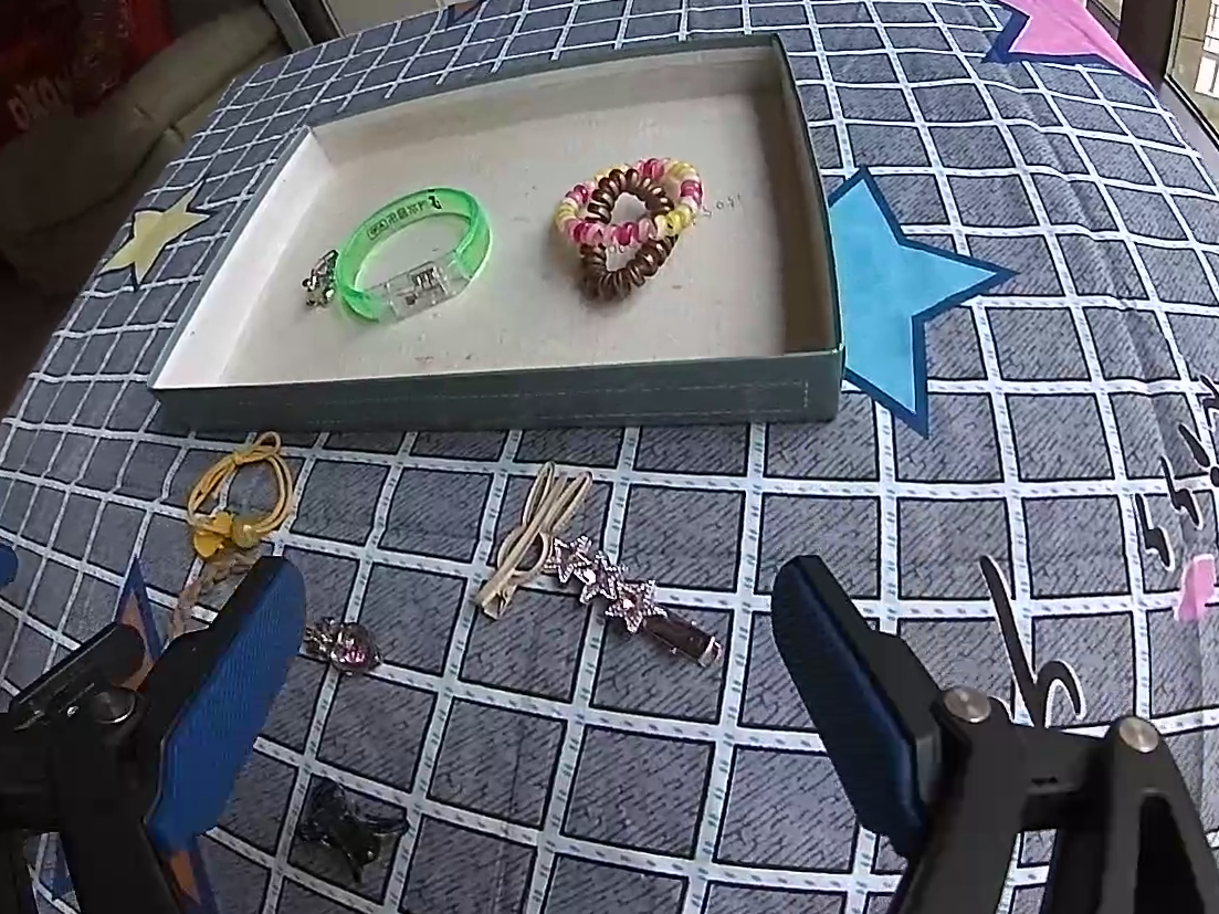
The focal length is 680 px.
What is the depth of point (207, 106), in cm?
114.6
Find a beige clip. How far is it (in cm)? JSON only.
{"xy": [550, 506], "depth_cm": 21.8}
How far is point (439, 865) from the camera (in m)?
0.162
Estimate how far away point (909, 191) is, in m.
0.256
